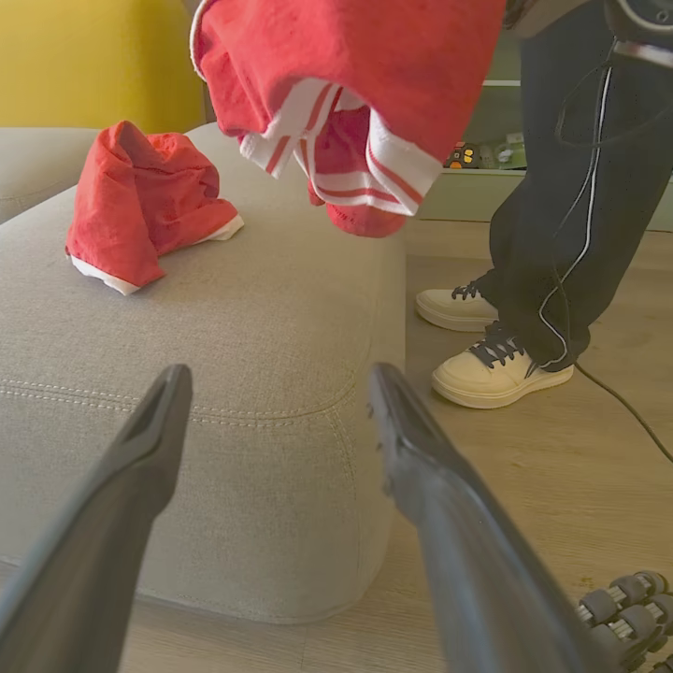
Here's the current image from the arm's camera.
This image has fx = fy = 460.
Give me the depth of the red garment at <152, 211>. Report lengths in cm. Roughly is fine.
Looking through the camera, the red garment at <152, 211> is about 44 centimetres away.

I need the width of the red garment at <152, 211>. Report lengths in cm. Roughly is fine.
Measured across, the red garment at <152, 211> comes to 15 centimetres.

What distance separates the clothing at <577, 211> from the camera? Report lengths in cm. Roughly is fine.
The range from the camera to the clothing at <577, 211> is 61 centimetres.

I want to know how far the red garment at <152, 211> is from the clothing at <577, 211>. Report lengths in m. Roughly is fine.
The distance from the red garment at <152, 211> to the clothing at <577, 211> is 0.55 metres.

